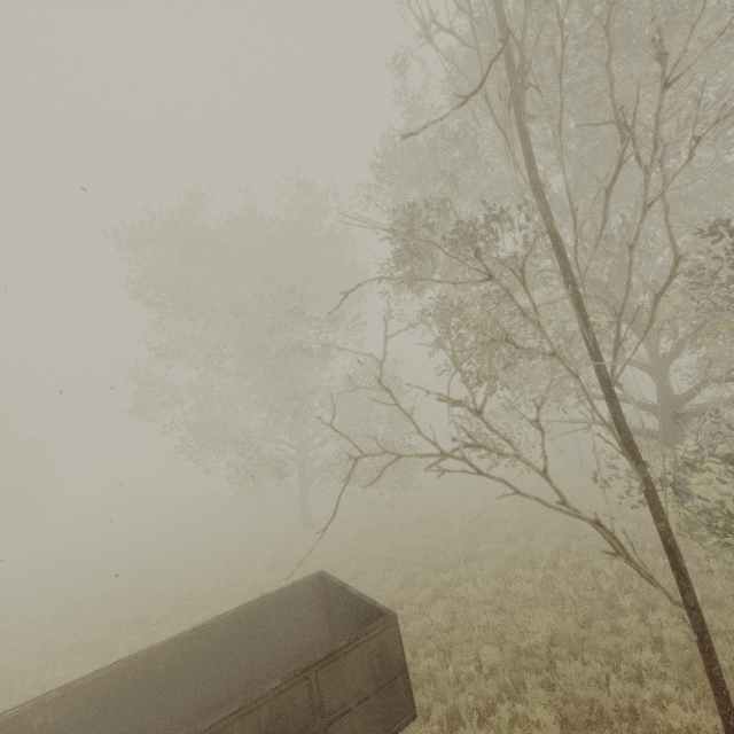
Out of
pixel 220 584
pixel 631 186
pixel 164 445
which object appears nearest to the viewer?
pixel 631 186

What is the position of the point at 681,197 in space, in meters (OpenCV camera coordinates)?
(8.98, -4.83, 10.47)

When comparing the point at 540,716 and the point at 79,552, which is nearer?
the point at 540,716

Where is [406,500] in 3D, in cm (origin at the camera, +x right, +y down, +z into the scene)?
(220, 742, 2038)

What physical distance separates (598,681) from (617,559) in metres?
4.47

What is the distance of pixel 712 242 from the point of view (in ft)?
19.6

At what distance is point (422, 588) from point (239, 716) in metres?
7.52

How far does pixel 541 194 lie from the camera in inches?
192

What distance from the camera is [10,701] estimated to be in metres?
9.34

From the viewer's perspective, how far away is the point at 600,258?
8.88 meters

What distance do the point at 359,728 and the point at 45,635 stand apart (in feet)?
46.9

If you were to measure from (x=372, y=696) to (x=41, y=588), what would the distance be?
66.8 ft

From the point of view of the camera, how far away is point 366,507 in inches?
797

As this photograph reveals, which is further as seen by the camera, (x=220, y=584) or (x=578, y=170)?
(x=220, y=584)

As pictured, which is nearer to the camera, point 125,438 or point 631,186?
point 631,186

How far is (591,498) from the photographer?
1574 cm

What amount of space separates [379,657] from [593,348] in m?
5.29

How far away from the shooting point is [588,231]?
11.2 metres

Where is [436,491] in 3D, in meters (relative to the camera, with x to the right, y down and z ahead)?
(4.10, 7.35, 21.67)

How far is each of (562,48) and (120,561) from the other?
26024 millimetres

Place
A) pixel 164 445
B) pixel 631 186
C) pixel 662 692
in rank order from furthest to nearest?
pixel 164 445
pixel 631 186
pixel 662 692

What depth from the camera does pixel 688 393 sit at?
9164 mm

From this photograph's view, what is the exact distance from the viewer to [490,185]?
10289mm
